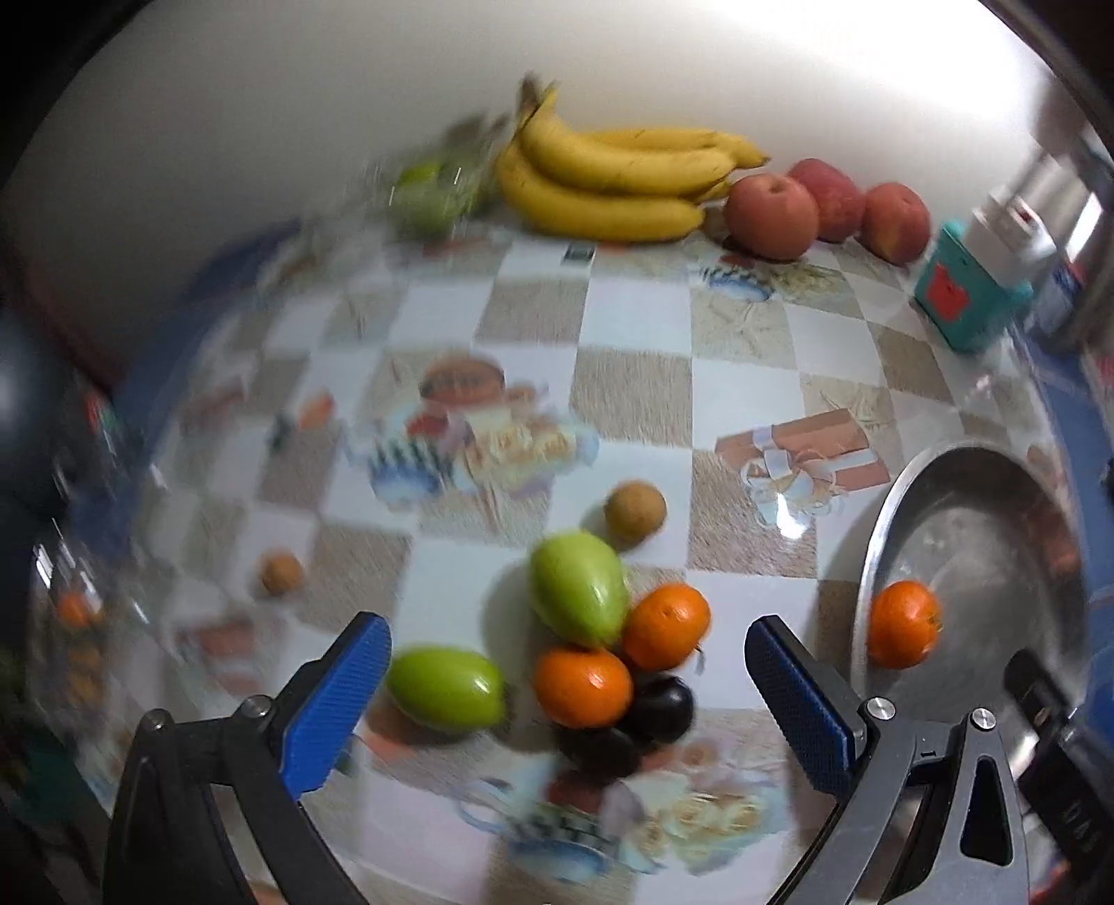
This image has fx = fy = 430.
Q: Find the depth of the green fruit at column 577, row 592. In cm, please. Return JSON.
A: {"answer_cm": 15.0}
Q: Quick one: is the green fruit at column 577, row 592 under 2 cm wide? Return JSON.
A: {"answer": false}
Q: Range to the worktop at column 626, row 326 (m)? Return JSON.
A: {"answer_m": 0.247}
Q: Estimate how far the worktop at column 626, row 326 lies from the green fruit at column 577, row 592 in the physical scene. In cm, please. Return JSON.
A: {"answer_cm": 17.1}
